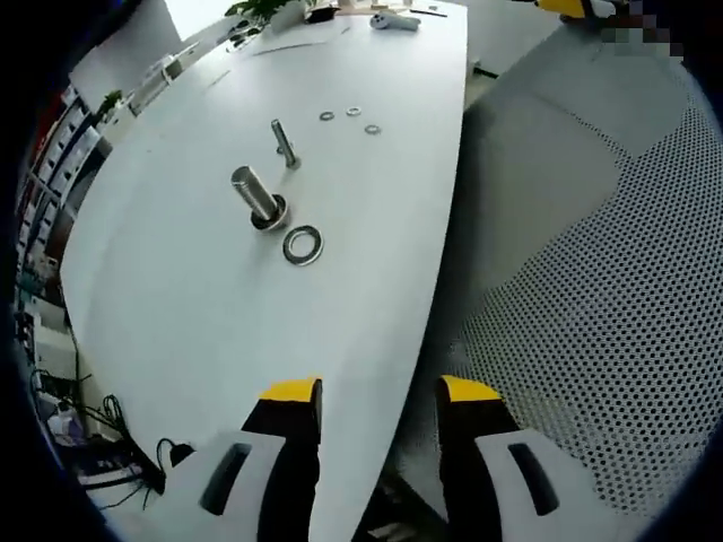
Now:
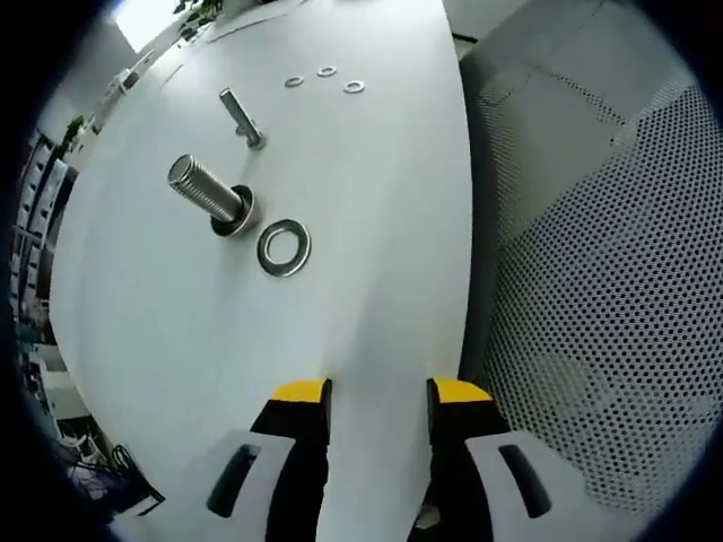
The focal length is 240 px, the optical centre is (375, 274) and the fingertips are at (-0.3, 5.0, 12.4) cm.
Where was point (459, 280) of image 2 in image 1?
[429, 289]
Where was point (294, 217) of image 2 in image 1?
[314, 225]
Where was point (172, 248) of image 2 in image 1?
[209, 232]
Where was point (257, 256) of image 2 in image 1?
[282, 249]
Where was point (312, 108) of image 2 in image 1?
[340, 141]
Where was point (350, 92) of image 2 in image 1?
[371, 132]
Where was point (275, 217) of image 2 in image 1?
[300, 222]
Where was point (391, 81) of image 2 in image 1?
[405, 128]
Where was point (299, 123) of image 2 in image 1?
[328, 153]
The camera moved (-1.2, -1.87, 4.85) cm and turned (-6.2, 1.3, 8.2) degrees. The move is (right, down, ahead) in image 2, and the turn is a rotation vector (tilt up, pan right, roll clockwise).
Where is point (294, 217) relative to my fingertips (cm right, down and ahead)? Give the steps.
Match in image 1: (314, 225)
Lens distortion: too large to triangulate
Depth by eye ≈ 14.3 cm
Right of the camera ≈ -5.1 cm
Down from the camera ≈ -3.6 cm
Offset = (right, down, depth) - fingertips = (-5.1, -3.6, 14.3) - (-0.3, 5.0, 12.4) = (-4.8, -8.6, 1.9) cm
Between the fingers? no
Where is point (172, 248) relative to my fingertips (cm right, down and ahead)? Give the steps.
Match in image 1: (209, 232)
Lens distortion: too large to triangulate
Depth by eye ≈ 14.3 cm
Right of the camera ≈ -16.7 cm
Down from the camera ≈ -2.1 cm
Offset = (right, down, depth) - fingertips = (-16.7, -2.1, 14.3) - (-0.3, 5.0, 12.4) = (-16.4, -7.1, 1.9) cm
Between the fingers? no
